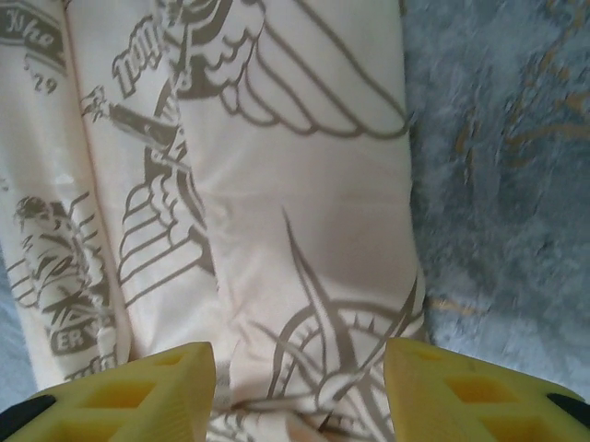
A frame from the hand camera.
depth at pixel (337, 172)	11.9 centimetres
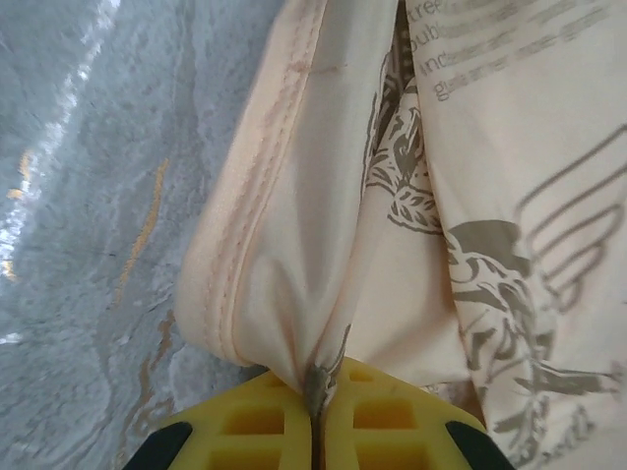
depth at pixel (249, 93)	10.8 centimetres
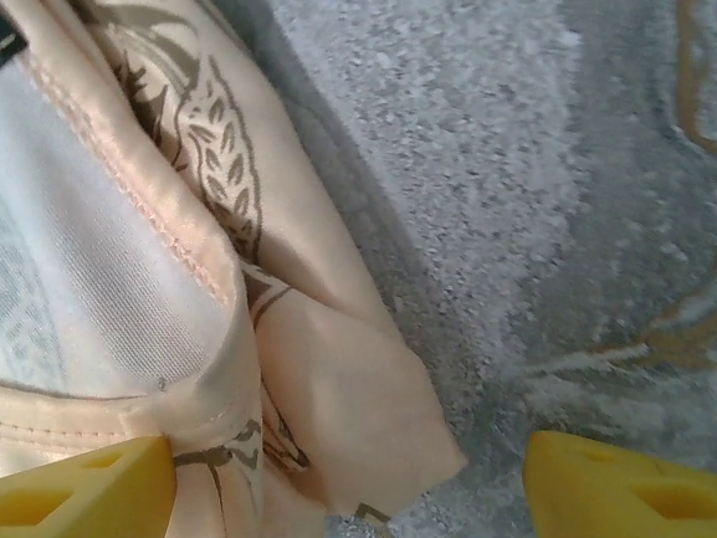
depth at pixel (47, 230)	8.9 centimetres
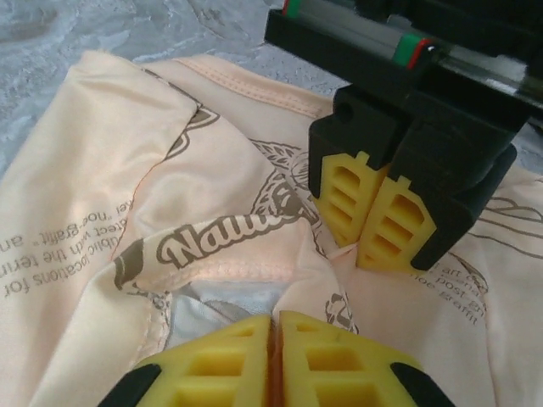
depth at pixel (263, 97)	18.4 centimetres
